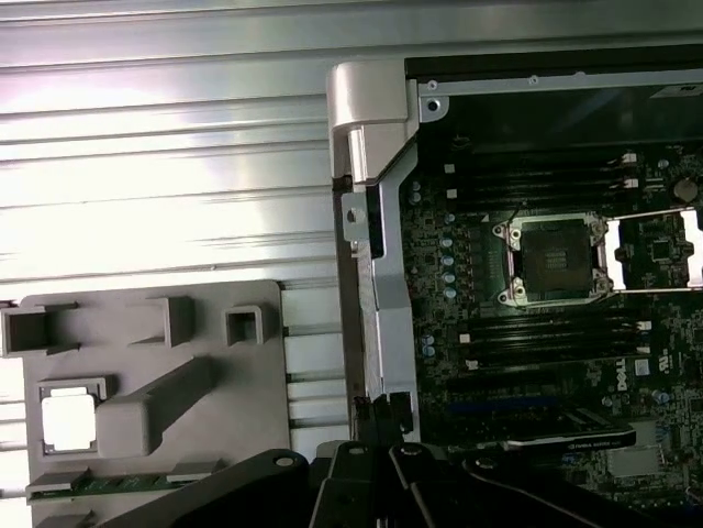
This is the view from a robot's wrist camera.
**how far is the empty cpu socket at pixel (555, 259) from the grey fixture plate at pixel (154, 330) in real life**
33.9 centimetres

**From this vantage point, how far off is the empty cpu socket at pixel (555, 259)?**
35.8 centimetres

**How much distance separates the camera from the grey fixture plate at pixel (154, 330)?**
36.3 centimetres

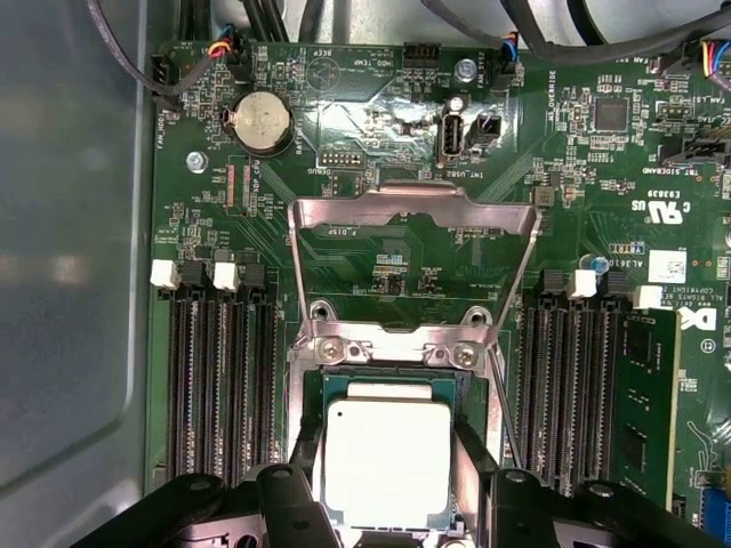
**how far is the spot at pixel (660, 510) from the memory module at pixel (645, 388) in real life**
6.1 centimetres

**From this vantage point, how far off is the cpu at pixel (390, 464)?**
15.8 centimetres

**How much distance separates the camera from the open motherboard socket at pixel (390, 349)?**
15.7 centimetres

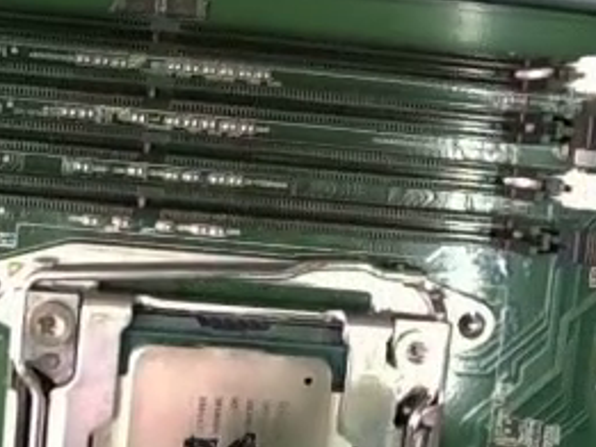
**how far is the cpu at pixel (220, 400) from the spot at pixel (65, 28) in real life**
7.6 centimetres

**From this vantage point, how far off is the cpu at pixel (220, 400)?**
17.2 centimetres

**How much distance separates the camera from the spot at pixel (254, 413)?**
17.4 centimetres

